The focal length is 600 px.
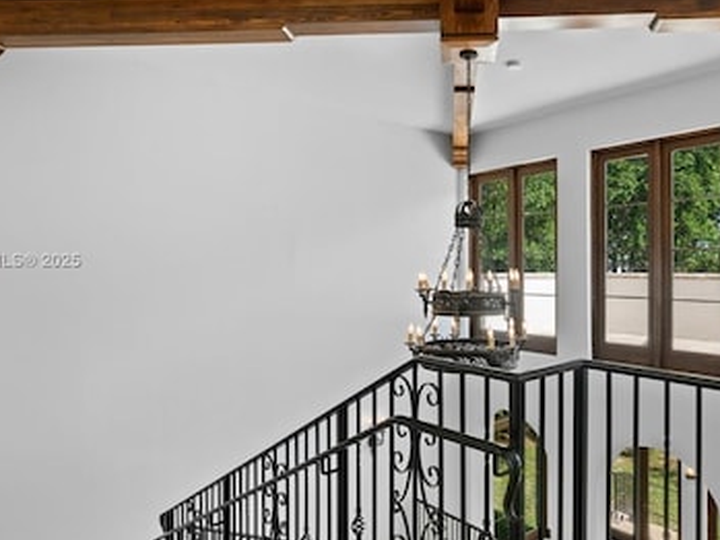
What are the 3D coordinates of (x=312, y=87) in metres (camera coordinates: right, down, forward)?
(-0.35, -1.53, 5.13)

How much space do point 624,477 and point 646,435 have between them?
74.2 inches

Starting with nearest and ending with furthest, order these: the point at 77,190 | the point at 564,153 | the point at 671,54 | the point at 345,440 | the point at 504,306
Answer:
the point at 345,440 < the point at 504,306 < the point at 671,54 < the point at 77,190 < the point at 564,153

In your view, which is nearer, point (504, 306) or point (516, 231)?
point (504, 306)

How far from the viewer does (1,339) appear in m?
4.34

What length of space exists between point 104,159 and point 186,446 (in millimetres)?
2219

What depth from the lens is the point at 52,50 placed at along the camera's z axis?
4429 millimetres

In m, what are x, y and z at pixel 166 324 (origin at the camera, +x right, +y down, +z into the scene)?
(-1.42, 0.41, 4.94)

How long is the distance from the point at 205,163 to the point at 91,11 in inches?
73.0

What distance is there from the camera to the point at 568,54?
13.0 feet

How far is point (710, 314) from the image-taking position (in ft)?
14.1

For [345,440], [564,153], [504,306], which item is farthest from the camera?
[564,153]

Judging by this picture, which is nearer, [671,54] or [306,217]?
[671,54]

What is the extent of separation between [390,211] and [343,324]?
49.9 inches

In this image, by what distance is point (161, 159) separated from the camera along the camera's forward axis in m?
4.90

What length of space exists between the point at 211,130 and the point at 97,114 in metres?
0.80

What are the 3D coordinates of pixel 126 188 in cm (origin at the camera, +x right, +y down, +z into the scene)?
(-164, -60, 476)

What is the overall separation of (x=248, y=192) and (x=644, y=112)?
3419 mm

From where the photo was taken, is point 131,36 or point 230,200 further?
point 230,200

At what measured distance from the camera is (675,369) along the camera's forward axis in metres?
4.52

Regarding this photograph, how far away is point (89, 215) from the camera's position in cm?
464

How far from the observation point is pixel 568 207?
17.8 ft

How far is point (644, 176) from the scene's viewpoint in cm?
479
